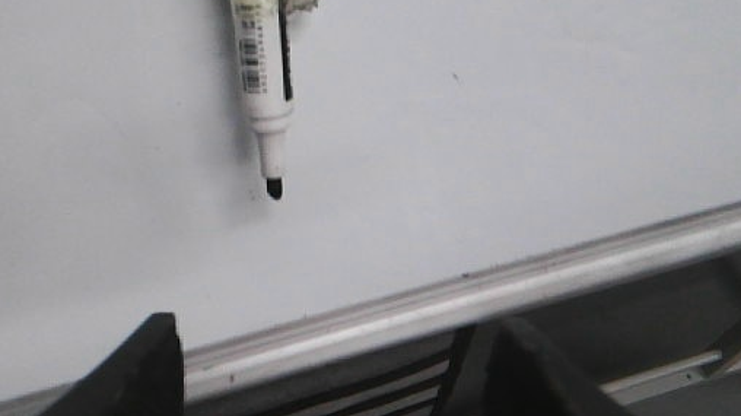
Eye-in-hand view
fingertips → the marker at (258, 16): 10.4cm
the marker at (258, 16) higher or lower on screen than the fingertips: higher
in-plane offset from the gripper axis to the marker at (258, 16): 1.9cm to the left and 4.1cm up
